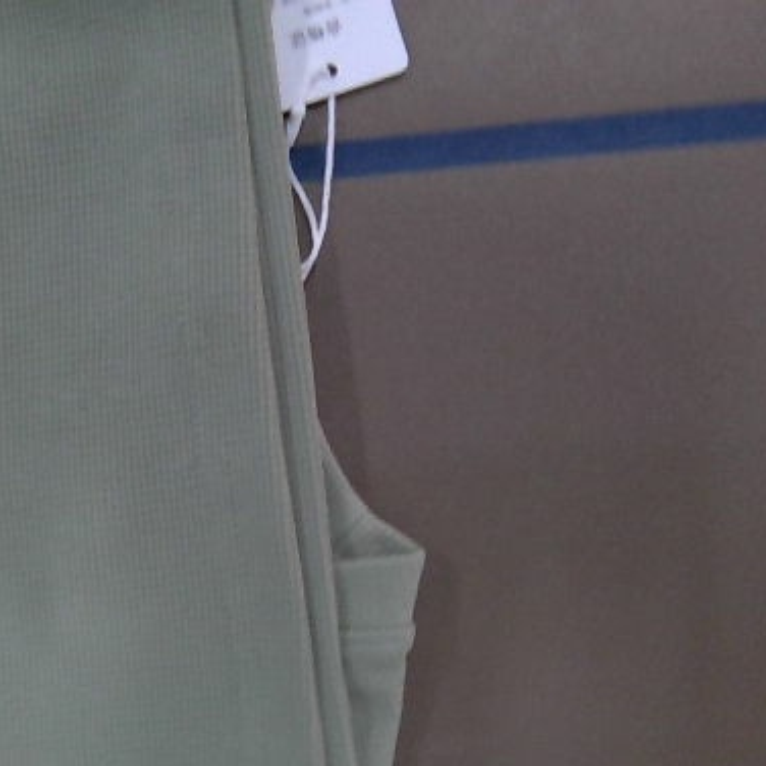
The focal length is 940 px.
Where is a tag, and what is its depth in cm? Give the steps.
Position in the image: (351, 35)
Edges: (278, 56), (401, 41)
Apparent span = sqrt((401 - 278)^2 + (56 - 41)^2) = 124 px
Physical span ≈ 3.2 cm
Depth = focal length * physical span / apparent span = 940 * 3.2 / 124 = 24.3 cm
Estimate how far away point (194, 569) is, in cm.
24.4
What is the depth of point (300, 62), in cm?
24.9
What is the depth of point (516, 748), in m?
0.247
